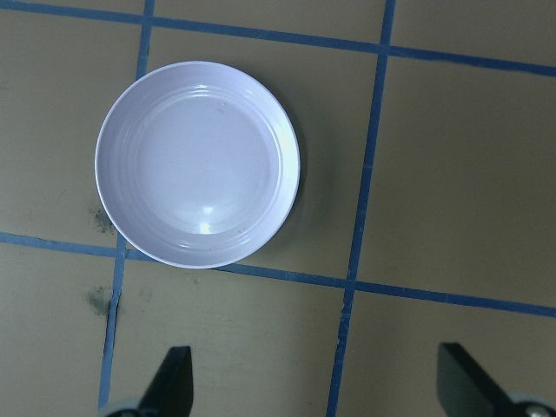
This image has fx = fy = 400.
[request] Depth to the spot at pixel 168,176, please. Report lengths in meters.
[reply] 0.415 meters
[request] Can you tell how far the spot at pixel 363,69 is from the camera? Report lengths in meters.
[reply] 0.407 meters
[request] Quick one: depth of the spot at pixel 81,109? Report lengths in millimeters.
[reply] 419 millimeters
